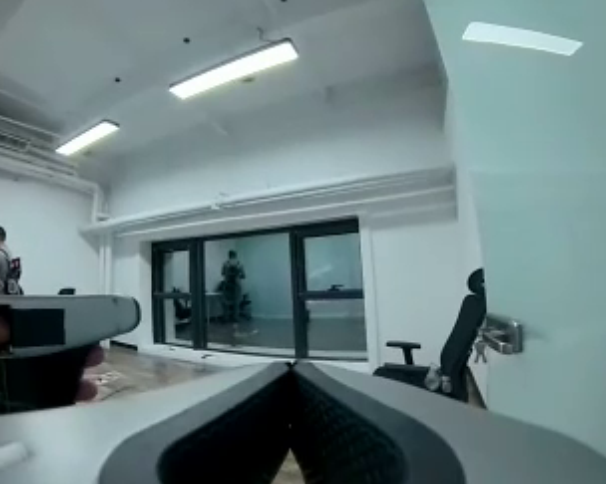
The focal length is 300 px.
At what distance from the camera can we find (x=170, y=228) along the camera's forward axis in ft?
12.248

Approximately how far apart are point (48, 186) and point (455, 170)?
5.116m

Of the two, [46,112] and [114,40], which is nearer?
[114,40]

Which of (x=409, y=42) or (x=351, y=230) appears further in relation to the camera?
(x=351, y=230)

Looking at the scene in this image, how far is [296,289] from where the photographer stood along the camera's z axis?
11.748 feet

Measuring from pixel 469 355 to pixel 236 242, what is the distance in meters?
3.123

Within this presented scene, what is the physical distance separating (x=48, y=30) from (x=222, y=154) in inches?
90.81

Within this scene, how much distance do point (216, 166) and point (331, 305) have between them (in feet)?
7.273

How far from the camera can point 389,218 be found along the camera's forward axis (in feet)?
10.010

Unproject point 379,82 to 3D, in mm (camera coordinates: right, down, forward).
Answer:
(863, -1780, 3044)

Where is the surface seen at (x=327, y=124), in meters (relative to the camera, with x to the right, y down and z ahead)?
(0.279, -1.312, 3.190)

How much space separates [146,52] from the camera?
2.369 m

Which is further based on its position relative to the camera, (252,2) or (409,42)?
(409,42)

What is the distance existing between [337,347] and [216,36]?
3475mm

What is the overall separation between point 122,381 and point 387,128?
154.79 inches

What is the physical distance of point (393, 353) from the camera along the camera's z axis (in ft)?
9.499

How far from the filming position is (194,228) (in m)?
3.712

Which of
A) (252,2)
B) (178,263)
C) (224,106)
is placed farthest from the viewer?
(178,263)

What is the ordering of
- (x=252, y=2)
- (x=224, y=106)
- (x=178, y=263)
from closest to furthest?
1. (x=252, y=2)
2. (x=224, y=106)
3. (x=178, y=263)

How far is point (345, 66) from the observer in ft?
9.241

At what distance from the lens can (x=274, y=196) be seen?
3085 mm

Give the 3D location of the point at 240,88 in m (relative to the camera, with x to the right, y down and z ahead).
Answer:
(-0.699, -1.696, 3.046)

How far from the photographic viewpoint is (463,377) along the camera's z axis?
1527 mm
